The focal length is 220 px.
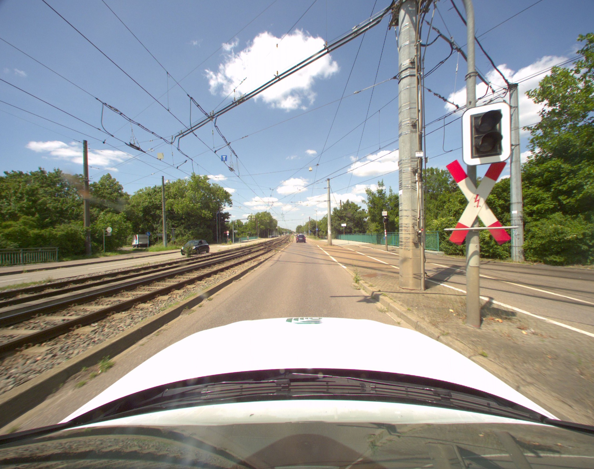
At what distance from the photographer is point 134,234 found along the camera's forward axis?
61106mm

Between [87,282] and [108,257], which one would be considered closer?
[87,282]

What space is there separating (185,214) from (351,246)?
49.4m

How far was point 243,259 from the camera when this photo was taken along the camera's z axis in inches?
619

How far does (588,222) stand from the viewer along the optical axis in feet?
28.9

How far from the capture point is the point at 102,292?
5957mm

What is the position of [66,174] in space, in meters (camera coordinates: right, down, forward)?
(-29.97, -7.35, 28.38)

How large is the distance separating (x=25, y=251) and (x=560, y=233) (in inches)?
1266

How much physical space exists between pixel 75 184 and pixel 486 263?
44.4 m

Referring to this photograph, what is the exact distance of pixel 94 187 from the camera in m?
29.5

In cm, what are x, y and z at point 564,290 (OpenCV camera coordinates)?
(677, 145, 572)

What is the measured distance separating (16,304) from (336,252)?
52.2 feet

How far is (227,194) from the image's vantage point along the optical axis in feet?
200

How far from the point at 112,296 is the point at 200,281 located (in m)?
2.37

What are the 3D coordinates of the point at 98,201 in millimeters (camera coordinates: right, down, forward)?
(-26478, -4094, 29068)

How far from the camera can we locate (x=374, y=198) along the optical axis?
2428cm

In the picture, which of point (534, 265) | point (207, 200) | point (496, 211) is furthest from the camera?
point (207, 200)

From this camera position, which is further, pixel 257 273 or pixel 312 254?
pixel 312 254

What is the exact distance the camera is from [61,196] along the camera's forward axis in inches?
993

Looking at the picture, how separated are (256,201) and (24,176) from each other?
87.7 feet

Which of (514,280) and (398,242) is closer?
(398,242)

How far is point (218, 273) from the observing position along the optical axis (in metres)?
9.57

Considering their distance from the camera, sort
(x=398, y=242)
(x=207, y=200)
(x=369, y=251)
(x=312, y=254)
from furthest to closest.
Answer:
(x=207, y=200) > (x=369, y=251) > (x=312, y=254) > (x=398, y=242)
